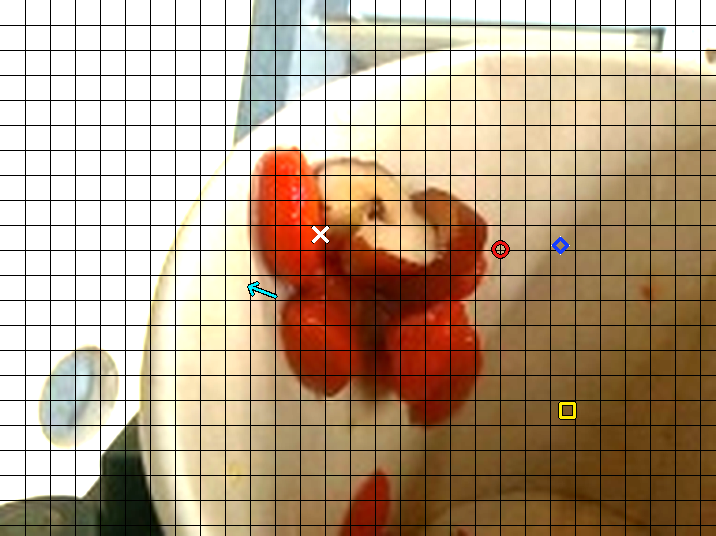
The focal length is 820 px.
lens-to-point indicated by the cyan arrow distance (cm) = 8.9
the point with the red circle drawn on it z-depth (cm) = 12.3
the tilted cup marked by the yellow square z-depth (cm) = 14.3
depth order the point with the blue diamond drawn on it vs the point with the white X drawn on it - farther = point with the blue diamond drawn on it
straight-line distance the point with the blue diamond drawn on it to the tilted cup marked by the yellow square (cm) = 3.6
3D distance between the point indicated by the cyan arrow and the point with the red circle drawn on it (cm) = 4.8
